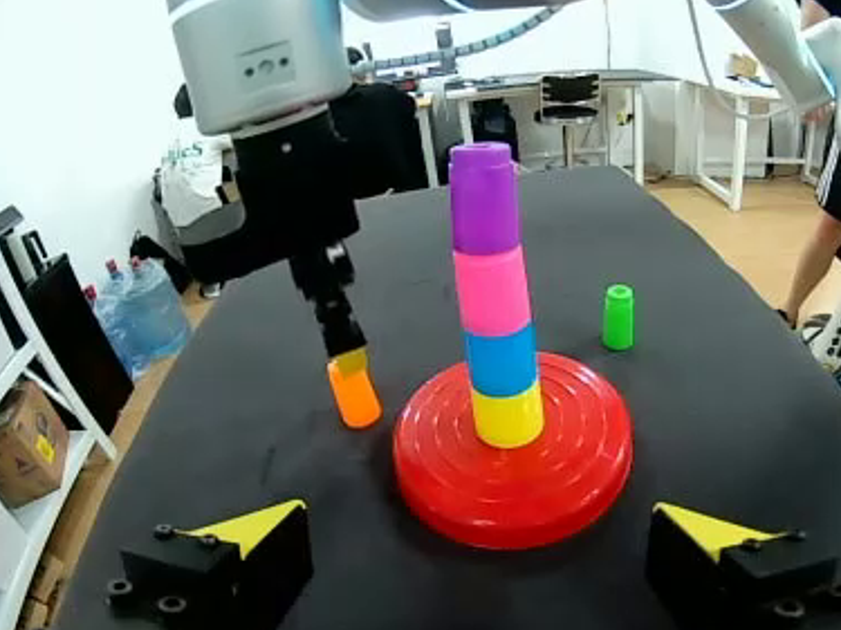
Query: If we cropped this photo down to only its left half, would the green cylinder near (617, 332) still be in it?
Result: no
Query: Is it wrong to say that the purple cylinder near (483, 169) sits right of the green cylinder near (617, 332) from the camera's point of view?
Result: yes
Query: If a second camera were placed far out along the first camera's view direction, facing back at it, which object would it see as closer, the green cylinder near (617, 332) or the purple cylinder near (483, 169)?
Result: the green cylinder
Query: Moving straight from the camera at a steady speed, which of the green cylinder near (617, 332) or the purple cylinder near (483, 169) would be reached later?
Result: the green cylinder
